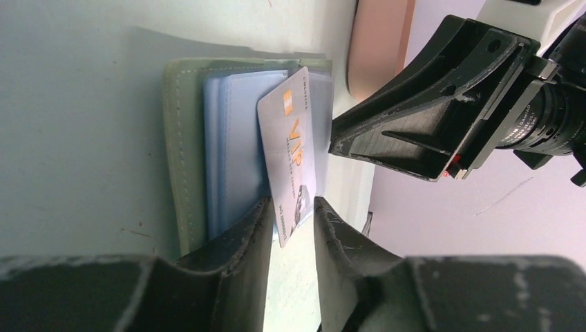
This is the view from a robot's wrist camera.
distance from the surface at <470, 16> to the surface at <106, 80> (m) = 0.683
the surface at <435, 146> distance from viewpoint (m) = 0.201
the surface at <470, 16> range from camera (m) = 0.566
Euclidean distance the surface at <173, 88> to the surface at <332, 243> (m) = 0.062
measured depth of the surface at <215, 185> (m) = 0.102
